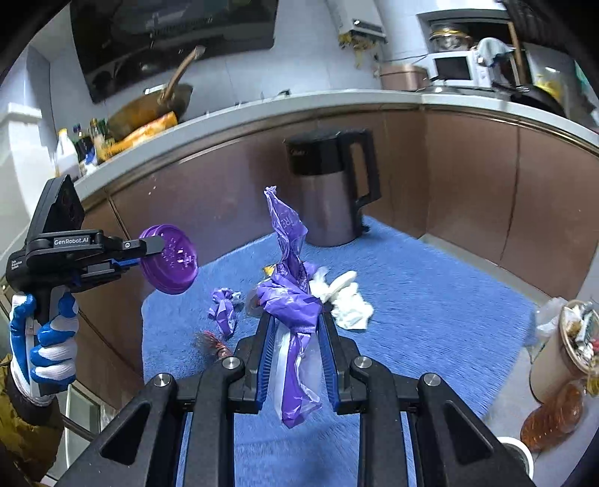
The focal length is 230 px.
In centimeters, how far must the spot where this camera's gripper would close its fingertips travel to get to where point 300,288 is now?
2.1

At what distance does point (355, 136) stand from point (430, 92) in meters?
0.751

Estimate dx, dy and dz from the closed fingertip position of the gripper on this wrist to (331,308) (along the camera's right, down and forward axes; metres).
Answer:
(0.054, 0.036, 0.218)

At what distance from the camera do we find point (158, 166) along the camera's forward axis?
0.417 m

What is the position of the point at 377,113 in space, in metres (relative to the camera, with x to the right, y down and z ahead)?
(0.284, -0.511, 0.647)

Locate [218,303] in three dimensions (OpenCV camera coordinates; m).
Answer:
(-0.133, 0.074, 0.377)

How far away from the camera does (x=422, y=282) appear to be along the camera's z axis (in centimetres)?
35.3

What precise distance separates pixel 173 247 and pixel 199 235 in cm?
30.7

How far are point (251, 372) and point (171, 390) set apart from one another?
0.030 meters

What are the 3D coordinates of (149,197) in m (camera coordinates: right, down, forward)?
(-0.332, -0.143, 0.436)

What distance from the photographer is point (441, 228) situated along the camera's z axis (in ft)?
3.235

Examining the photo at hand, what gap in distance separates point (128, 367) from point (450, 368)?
85.8cm

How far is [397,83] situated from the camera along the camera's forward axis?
37.23 inches

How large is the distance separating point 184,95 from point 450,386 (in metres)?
0.931

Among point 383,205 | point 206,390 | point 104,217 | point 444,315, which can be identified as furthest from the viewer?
point 383,205

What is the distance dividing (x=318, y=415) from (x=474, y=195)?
1.014m

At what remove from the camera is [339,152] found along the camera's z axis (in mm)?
407

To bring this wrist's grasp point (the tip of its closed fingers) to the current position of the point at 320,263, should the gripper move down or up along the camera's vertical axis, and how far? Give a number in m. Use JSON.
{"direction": "up", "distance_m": 0.031}

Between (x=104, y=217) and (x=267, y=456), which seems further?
(x=104, y=217)

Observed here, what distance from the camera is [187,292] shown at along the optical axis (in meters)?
0.479

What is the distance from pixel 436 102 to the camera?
2.151 ft

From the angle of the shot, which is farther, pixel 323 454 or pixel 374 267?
pixel 374 267

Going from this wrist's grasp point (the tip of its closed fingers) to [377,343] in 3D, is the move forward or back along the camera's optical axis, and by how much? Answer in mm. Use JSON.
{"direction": "forward", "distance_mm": 155}

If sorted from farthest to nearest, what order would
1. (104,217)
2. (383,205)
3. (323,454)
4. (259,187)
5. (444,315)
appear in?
(383,205)
(259,187)
(104,217)
(444,315)
(323,454)

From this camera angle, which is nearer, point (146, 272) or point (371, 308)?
point (146, 272)

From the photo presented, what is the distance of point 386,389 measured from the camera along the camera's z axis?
6.3 centimetres

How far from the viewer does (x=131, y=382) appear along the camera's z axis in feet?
1.885
